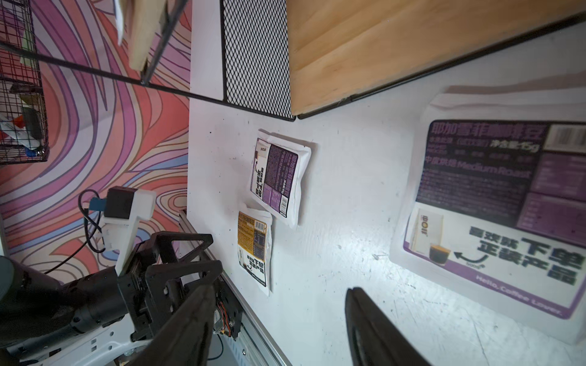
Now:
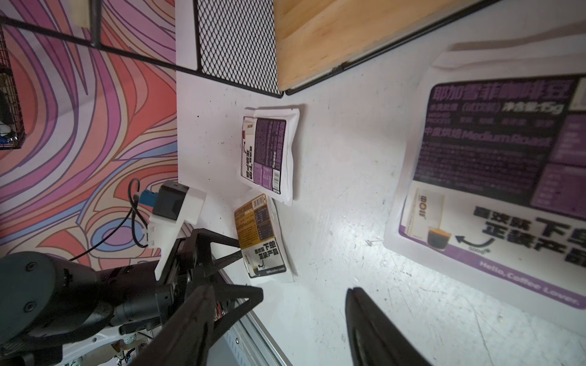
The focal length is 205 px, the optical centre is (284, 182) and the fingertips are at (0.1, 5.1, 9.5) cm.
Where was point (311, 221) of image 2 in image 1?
[320, 235]
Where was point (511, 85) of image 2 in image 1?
[497, 125]
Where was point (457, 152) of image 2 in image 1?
[453, 179]
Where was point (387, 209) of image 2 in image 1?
[392, 226]
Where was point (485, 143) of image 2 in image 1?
[477, 173]
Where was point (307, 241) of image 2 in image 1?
[317, 254]
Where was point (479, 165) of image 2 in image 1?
[472, 191]
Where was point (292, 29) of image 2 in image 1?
[305, 63]
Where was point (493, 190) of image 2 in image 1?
[485, 213]
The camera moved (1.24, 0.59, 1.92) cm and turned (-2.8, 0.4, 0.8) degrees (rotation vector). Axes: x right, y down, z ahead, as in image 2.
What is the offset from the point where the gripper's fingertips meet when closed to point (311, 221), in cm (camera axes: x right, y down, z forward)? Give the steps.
Same point in image 1: (320, 235)
Lens distortion: small
Without the rotation = (320, 235) rotated by (2.8, -0.4, -0.8) degrees = (319, 224)
Shift in x = 319 - 311 = 8 px, too small to triangulate
Depth ≈ 22.3 cm
Right of the camera ≈ 2.9 cm
Down from the camera ≈ 3.9 cm
Offset = (right, down, depth) - fingertips = (2.9, 3.9, 22.3) - (0.1, 5.1, 9.5) = (2.8, -1.2, 12.8) cm
Between the fingers? no
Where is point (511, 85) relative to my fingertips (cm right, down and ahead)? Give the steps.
Same point in image 1: (497, 125)
Lens distortion: small
Without the rotation = (497, 125) rotated by (2.8, -0.4, -0.8) degrees = (496, 112)
Shift in y = 112 - 85 = 27 px
Pixels from centre = 112 - 182 = -70 px
Depth = (focal length × move down - pixels from centre × move ahead) / shift = (205 × 0.59 - (-70) × 1.92) / 27 = (120.95 - (-134.4)) / 27 = 255.35 / 27 = 9.5 cm
Right of the camera ≈ 10.6 cm
Down from the camera ≈ -4.2 cm
Offset = (right, down, depth) - fingertips = (10.6, -4.2, 9.5) - (0.1, 5.1, 9.5) = (10.5, -9.3, 0.0) cm
Between the fingers? no
